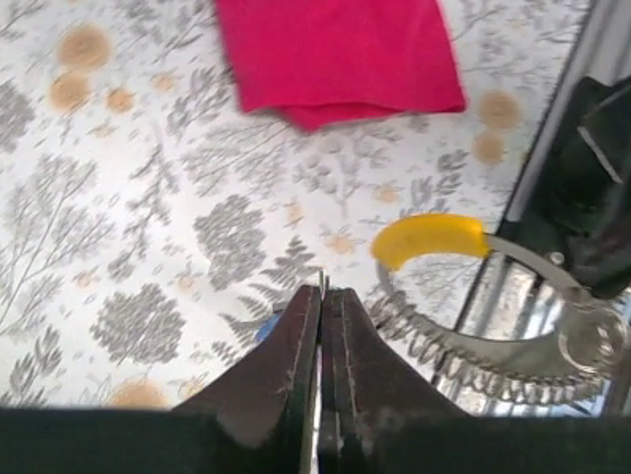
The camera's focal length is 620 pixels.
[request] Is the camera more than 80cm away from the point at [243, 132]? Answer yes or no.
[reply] No.
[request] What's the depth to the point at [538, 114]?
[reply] 55.1cm.
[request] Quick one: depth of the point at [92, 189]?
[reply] 46.8cm.
